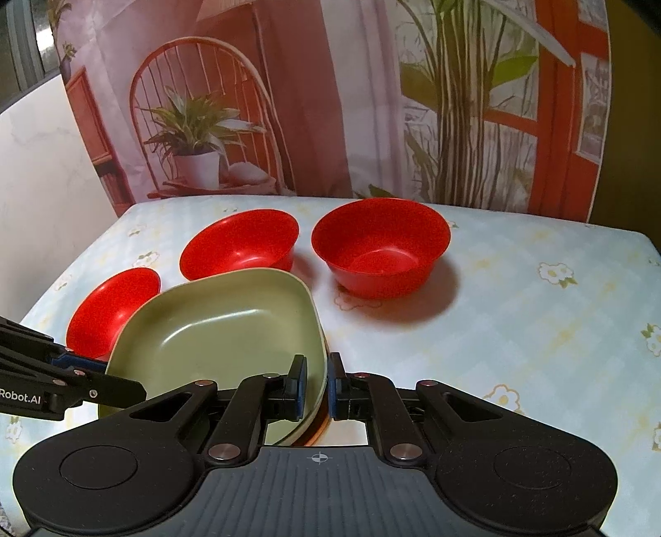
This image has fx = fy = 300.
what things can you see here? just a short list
red bowls, green plate, flowery tablecloth, printed backdrop, black gripper
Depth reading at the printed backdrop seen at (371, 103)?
38.3 centimetres.
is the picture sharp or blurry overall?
mostly sharp
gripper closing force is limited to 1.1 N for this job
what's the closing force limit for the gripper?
1.1 N
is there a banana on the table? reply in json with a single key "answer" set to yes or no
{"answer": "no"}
